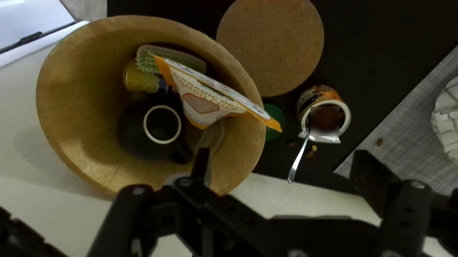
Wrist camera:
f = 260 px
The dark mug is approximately eleven centimetres in width.
